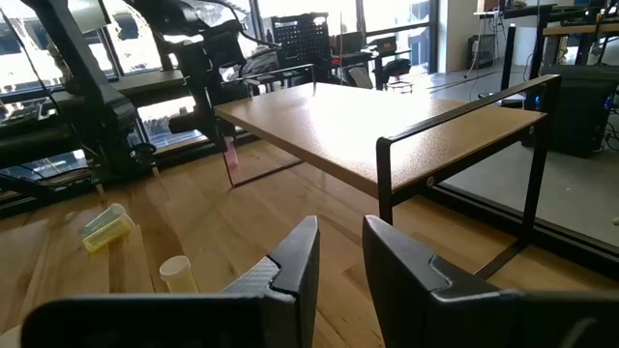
From this vantage point, how far off is pixel (87, 45)? 591 mm
From this vantage point, how far off is pixel (372, 228)? 92 mm
From this vantage point, how far off is pixel (568, 44)? 2908 mm
From this vantage point, how far off is pixel (43, 196)? 595 mm
